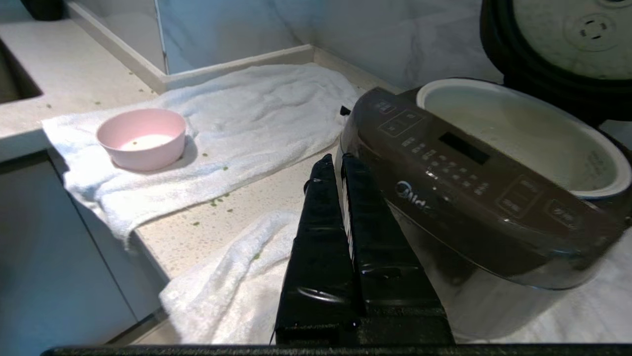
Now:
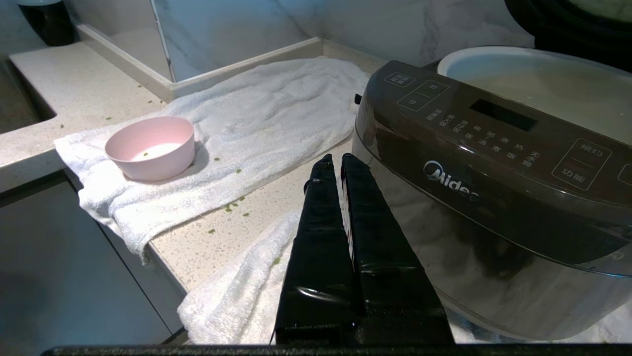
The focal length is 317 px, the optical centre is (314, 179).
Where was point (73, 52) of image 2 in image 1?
[61, 30]
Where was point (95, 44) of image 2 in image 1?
[85, 23]
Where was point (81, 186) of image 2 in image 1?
[66, 168]
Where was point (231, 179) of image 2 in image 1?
[218, 175]
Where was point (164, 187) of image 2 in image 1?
[152, 177]
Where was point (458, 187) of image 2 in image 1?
[422, 205]
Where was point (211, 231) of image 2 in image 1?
[196, 223]
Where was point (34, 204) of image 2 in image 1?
[12, 182]
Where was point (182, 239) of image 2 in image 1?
[167, 228]
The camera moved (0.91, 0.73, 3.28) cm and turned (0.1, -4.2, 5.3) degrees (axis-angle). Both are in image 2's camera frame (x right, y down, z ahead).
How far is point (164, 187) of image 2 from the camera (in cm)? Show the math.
Same point in image 1: (152, 177)
Lens distortion: small
With the camera's turn undone = (152, 177) rotated by (-0.1, 4.2, -5.3) degrees = (181, 191)
Parallax in x = 181 - 164 = 17 px
Pixels from centre = 181 - 314 = -133 px
Depth = (focal length × move right - pixels from centre × move ahead) / parallax = (317 × 0.91 - (-133) × 3.28) / 17 = (288.47 - (-436.24)) / 17 = 724.71 / 17 = 42.6 cm
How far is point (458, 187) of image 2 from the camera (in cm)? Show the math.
Same point in image 1: (422, 205)
Lens distortion: small
With the camera's turn undone = (422, 205) rotated by (-0.1, 4.2, -5.3) degrees = (451, 195)
Parallax in y = 195 - 187 = 8 px, too small to triangulate
Depth ≈ 20.8 cm
